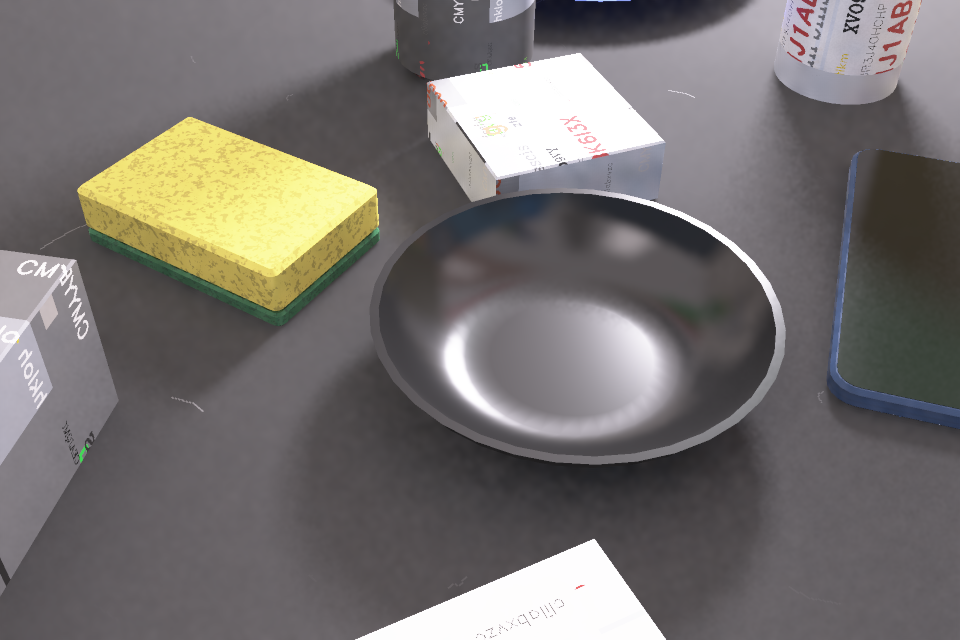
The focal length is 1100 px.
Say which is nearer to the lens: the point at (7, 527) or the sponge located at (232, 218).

point at (7, 527)

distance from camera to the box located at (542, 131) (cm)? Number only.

43.0

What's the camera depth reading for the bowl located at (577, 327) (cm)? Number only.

38.1

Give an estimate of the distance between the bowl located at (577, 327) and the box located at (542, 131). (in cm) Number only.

9.2

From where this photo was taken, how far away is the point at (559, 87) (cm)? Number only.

45.6

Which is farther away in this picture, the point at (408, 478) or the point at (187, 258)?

point at (187, 258)

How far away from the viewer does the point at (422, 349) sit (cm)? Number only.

36.2

